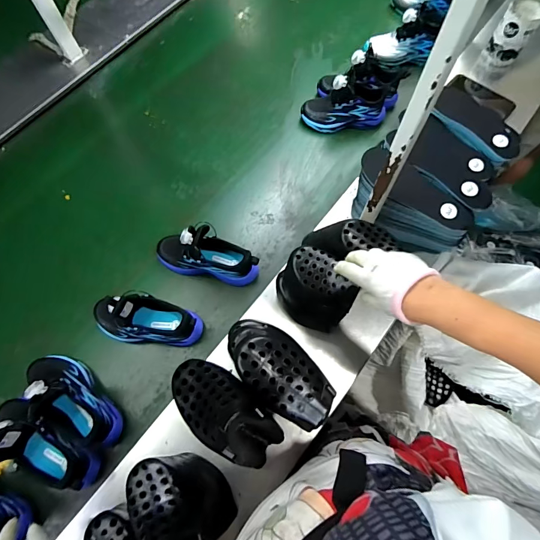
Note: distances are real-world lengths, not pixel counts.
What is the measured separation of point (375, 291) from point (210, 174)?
557mm

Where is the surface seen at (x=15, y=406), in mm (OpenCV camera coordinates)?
(-470, 251, 622)

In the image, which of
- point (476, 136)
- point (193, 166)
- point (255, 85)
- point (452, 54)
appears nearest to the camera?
point (452, 54)

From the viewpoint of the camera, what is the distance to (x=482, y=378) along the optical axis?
2.609 feet

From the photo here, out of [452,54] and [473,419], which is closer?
[452,54]

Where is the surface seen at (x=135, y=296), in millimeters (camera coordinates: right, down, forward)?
(-242, 48, 612)

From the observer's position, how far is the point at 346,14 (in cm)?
110.4

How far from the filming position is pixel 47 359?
2.112 ft

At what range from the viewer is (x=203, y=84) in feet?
3.132

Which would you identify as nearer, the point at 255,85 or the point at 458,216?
the point at 458,216

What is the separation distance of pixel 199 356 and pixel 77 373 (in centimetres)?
22.6

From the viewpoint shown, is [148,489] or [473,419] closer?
[148,489]

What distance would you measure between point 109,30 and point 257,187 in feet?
2.303

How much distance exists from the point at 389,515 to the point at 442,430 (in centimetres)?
64.0

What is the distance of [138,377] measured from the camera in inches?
26.15

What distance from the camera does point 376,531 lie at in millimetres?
226

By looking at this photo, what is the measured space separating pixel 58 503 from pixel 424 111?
83.7cm

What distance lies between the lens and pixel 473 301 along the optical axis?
37.4 cm

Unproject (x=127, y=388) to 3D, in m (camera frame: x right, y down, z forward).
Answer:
(-0.276, 0.229, 0.656)

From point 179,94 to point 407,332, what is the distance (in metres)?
0.854

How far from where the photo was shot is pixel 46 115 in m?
0.924

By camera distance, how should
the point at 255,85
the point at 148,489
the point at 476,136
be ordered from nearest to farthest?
the point at 148,489, the point at 476,136, the point at 255,85

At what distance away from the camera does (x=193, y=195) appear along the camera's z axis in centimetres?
81.8
